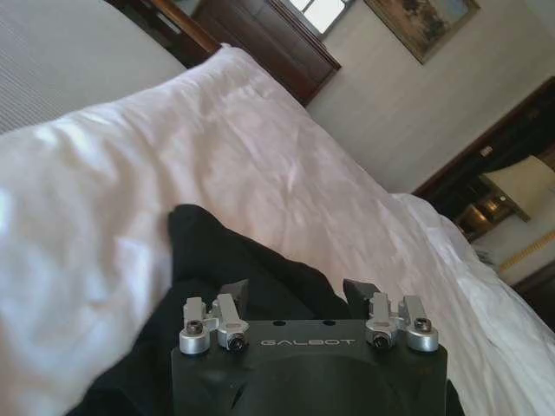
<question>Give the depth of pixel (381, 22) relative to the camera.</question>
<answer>3.04 metres.</answer>
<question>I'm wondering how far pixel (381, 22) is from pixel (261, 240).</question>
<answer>3.26 metres.</answer>
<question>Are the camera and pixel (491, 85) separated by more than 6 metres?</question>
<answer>Nope.</answer>
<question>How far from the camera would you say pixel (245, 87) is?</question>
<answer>1.03 metres.</answer>
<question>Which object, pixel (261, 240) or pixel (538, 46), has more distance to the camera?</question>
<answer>Pixel (538, 46).</answer>
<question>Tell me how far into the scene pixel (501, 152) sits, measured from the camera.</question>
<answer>3.36 metres.</answer>
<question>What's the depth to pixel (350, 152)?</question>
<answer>3.60 metres.</answer>
